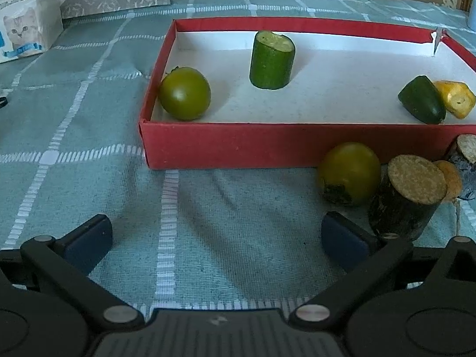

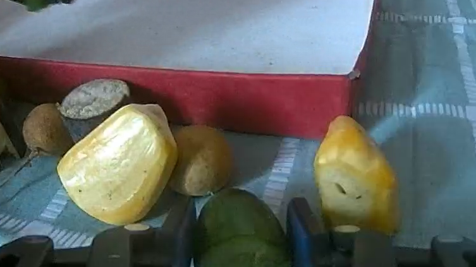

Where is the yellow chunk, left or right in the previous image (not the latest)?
Right.
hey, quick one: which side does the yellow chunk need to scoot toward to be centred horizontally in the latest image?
Right.
